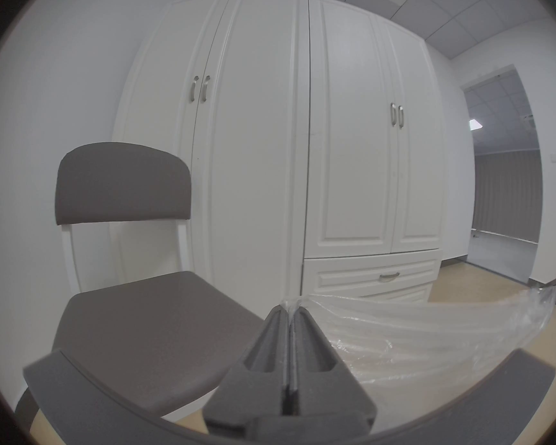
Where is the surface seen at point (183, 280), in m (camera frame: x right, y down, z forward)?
(-0.255, 0.155, 0.404)

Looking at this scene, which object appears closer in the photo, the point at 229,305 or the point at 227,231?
the point at 229,305

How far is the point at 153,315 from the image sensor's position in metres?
0.248

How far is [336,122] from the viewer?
1.736 ft

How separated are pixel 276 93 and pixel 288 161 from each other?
25.8 centimetres

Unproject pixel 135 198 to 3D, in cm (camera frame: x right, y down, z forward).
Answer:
(-37.1, -6.1, 35.4)

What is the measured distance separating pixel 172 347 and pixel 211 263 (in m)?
0.394

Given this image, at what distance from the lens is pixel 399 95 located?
20.54 inches

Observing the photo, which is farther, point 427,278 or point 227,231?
point 427,278

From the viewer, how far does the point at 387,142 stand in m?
0.554

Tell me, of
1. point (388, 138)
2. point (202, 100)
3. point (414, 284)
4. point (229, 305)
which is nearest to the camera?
point (229, 305)

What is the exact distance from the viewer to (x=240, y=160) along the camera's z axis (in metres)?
0.527

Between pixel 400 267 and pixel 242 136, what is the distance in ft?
2.753

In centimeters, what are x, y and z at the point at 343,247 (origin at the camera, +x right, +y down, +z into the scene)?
(24.8, 9.4, 59.8)

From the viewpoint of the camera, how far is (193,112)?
1.592 feet

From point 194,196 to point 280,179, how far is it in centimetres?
29.7

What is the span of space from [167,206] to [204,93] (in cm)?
41.6

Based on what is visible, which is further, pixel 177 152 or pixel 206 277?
pixel 206 277

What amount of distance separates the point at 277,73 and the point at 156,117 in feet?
1.552

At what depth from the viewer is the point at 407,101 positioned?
0.528 meters

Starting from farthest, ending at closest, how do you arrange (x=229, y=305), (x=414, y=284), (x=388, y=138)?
(x=414, y=284) → (x=388, y=138) → (x=229, y=305)

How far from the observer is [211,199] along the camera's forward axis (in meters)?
0.538

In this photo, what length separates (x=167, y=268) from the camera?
553 millimetres
